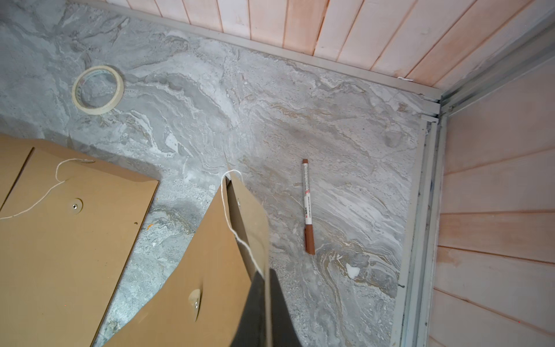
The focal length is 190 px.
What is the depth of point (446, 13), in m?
0.271
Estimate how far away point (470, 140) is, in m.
0.330
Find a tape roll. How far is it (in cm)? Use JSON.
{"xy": [97, 70], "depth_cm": 38.2}
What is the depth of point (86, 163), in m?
0.336
